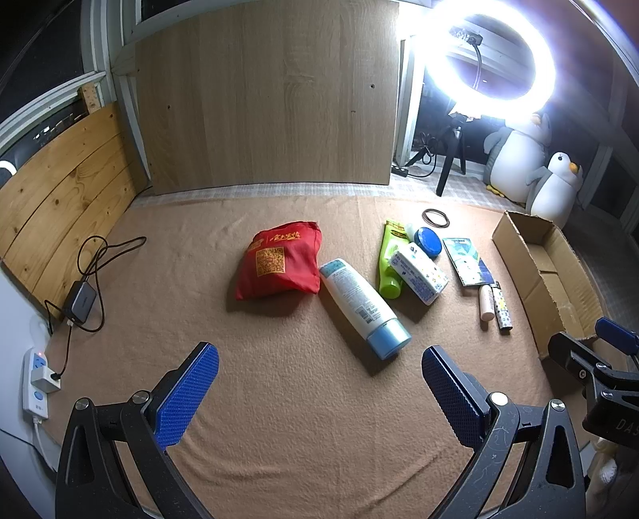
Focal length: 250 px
Checking: how far is the surface at [329, 387] from the surface at [396, 432]? A rough figure will do. Answer: ~9 cm
What's the as-the-crow-flies distance from the surface at [382, 331] to the surface at [278, 360]? A rough figure will do. Answer: ~12 cm
Guess how far the surface at [185, 270] is from the lens. A rough figure will do. Answer: ~33 cm
Range to the surface at [278, 360]? A rough figure will do. Answer: ~25 cm
How far back from the lens is the surface at [300, 302]? A rough figure will do. Answer: ~30 cm
I want the one farther from the camera, the surface at [222, 118] or the surface at [382, 331]. Answer: the surface at [222, 118]
How far from the camera would you say the surface at [329, 387] is? A rough figure will do. Answer: ~23 cm
